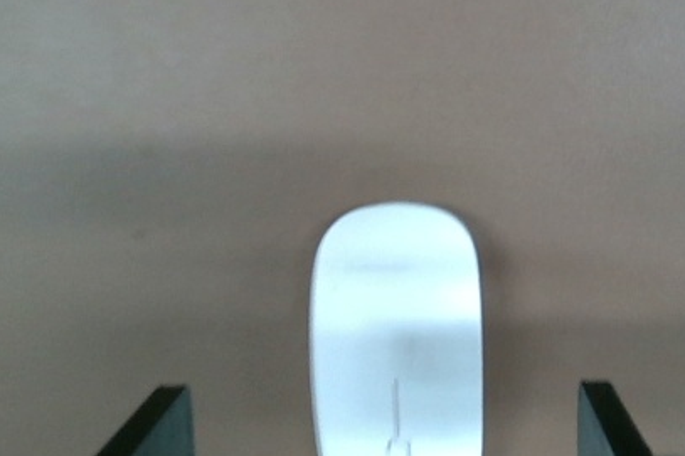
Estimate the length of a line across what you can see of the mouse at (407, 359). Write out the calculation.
True size ≈ 6.1 cm
Endpoints: (310, 359), (482, 359)
Size in the image = 482 - 310 = 172 px
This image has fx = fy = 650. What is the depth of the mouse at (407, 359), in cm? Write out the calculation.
Depth = focal length * true size / size in the image = 650 * 6.1 / 172 = 23.1 cm
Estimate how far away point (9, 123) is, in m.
0.245
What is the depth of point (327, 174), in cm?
23.8
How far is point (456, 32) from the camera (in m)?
0.229
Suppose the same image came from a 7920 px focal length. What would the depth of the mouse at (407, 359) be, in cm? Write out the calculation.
Depth = focal length * true size / size in the image = 7920 * 6.1 / 172 = 280.9 cm
